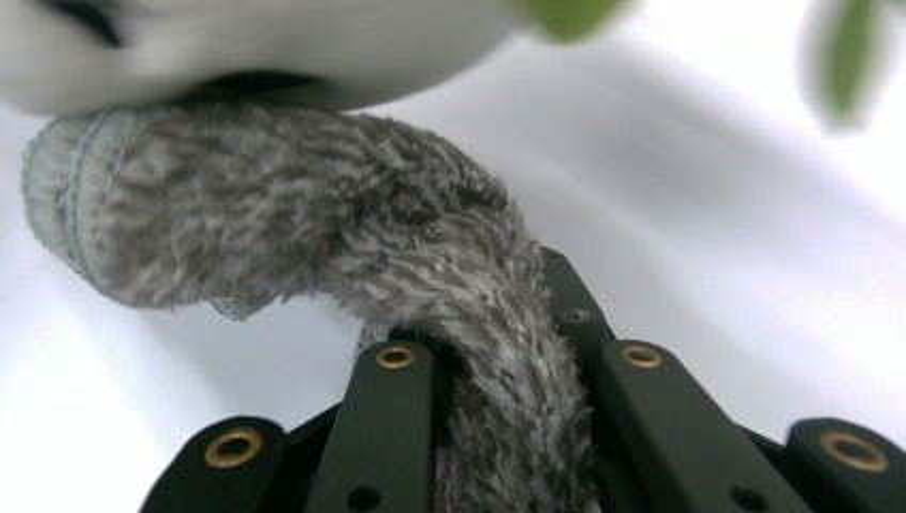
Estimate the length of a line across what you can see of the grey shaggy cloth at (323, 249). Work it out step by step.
True size ≈ 8.9 cm
Edge pixels: (110, 112), (588, 419)
Size in pixels = √((588 − 110)² + (419 − 112)²) = 568 px
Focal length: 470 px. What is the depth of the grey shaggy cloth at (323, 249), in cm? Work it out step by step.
Distance from the camera = focal length × true size ÷ size in pixels = 470 × 8.9 ÷ 568 = 7.4 cm
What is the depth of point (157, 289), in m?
0.07
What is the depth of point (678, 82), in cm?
17.5
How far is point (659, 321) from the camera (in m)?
0.14
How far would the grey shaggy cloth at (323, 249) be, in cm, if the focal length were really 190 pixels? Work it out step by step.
Distance from the camera = focal length × true size ÷ size in pixels = 190 × 8.9 ÷ 568 = 3.0 cm
